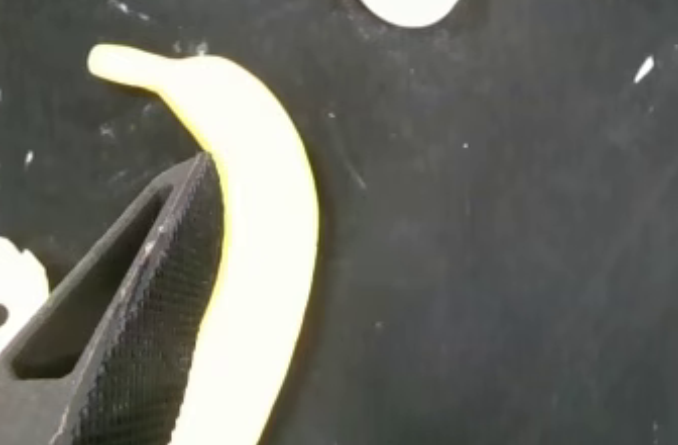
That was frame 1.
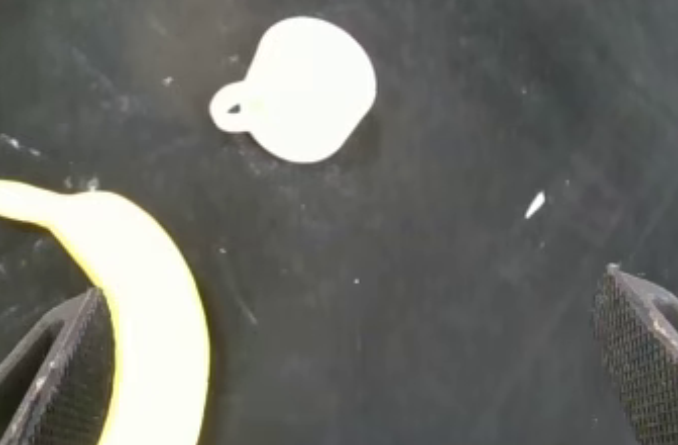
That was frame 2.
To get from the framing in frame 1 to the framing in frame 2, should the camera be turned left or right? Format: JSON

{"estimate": "right"}

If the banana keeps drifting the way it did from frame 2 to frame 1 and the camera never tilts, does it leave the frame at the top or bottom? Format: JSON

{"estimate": "top"}

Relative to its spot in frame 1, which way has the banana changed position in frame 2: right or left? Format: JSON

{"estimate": "left"}

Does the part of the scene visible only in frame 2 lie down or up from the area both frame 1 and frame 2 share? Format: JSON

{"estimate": "up"}

